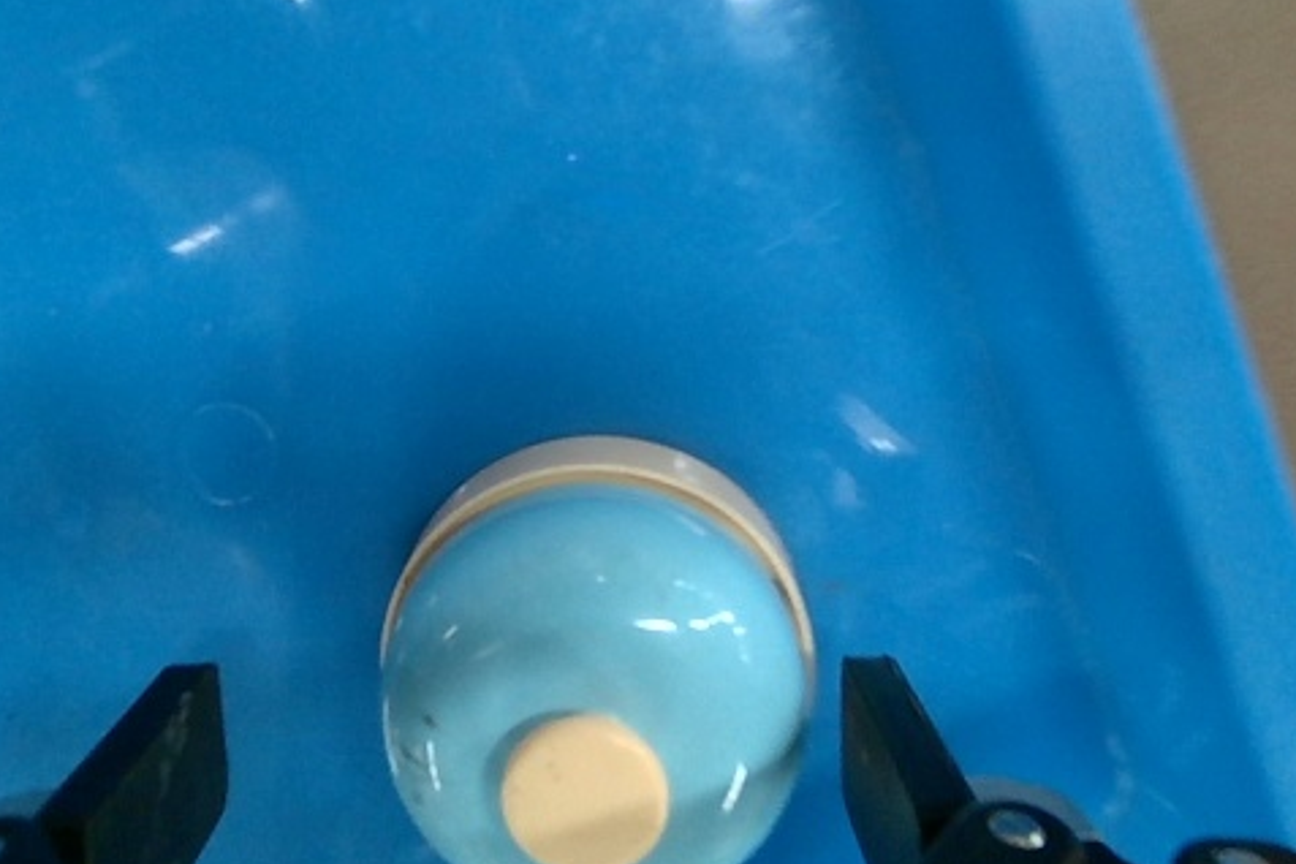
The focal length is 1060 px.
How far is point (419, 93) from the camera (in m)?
0.159
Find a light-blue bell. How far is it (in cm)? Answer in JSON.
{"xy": [599, 705], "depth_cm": 13.3}
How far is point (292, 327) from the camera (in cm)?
16.5
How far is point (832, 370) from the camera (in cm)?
16.1
